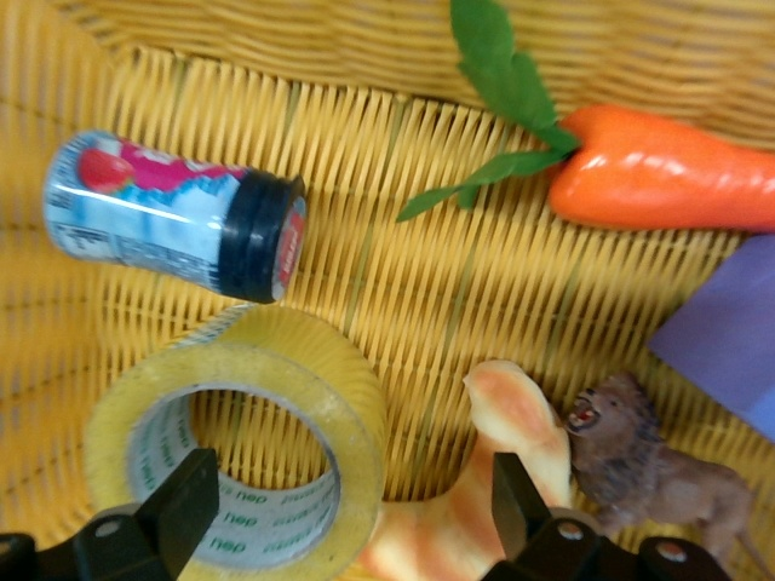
The depth of the toy lion at column 648, row 466 is 18 cm.
Right now, the tape at column 242, row 454 is 9 cm from the gripper tips.
I need to move sideways to line up with the toy lion at column 648, row 466, and the move is 11 cm to the right.
For pointing at the toy lion at column 648, row 466, the required shift in the wrist image is down.
